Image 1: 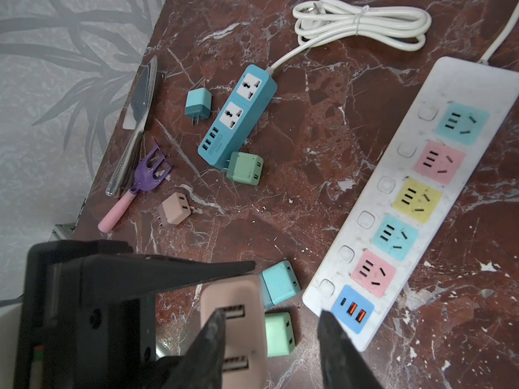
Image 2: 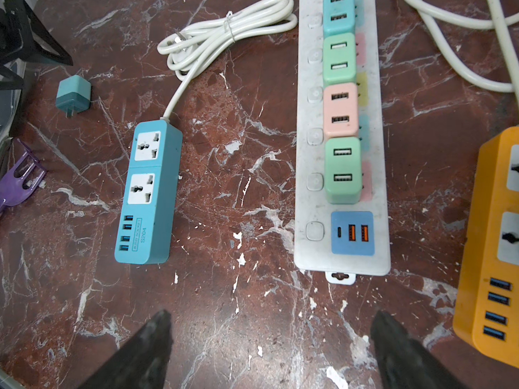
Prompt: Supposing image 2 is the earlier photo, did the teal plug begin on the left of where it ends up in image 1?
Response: yes

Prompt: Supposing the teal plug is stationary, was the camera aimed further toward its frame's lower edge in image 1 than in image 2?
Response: no

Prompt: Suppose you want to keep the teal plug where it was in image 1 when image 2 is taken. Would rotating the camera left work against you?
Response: no

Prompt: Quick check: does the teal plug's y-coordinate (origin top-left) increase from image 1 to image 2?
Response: no

